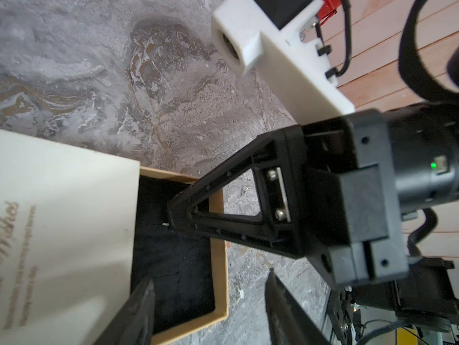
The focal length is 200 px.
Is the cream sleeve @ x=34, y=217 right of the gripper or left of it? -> Left
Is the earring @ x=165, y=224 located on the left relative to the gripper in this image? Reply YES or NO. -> YES
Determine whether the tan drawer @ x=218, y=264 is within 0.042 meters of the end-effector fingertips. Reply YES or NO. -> NO
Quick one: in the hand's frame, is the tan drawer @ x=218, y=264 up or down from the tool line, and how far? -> 1.5 inches down
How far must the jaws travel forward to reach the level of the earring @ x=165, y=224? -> 1.6 inches
